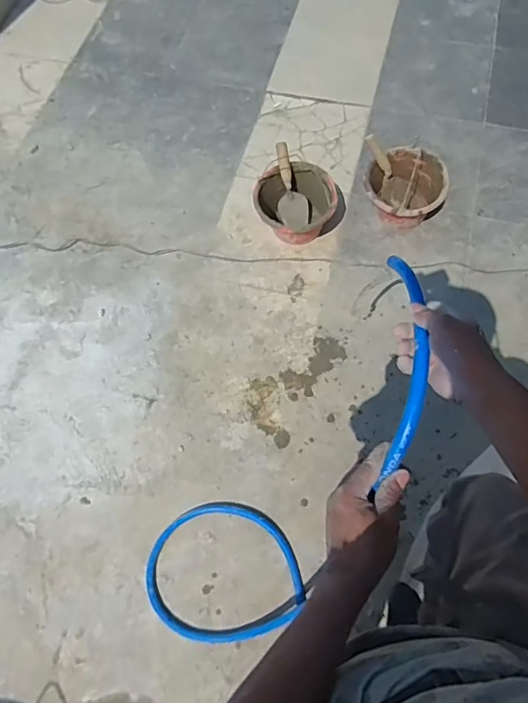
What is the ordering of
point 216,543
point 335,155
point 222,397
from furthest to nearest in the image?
point 335,155
point 222,397
point 216,543

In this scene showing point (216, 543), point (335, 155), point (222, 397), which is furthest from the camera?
point (335, 155)

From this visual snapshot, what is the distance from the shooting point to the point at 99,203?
1686 mm

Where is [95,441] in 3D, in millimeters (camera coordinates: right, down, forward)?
(-448, 235, 1443)

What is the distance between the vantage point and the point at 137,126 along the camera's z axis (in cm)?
180.2

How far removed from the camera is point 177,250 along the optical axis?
5.275 feet

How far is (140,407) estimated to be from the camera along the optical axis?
1.458 m

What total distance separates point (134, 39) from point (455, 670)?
87.64 inches

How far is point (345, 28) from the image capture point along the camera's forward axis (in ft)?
6.146

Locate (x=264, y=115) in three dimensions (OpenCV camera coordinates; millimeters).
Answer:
(-1, -851, 1775)

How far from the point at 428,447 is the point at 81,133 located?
1558 millimetres

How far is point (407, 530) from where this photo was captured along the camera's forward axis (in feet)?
4.276

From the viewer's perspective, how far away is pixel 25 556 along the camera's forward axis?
4.493 ft

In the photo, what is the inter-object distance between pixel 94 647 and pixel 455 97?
199.9cm

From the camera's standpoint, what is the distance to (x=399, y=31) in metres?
1.866

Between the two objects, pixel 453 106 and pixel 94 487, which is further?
pixel 453 106

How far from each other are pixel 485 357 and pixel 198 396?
3.446 feet

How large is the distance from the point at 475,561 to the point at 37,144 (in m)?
1.851

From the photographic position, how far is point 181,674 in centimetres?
124.1

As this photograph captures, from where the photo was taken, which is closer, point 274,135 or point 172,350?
point 172,350

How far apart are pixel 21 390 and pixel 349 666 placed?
4.307ft

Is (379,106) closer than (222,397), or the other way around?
(222,397)

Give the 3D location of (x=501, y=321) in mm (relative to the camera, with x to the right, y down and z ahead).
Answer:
(697, -89, 1463)
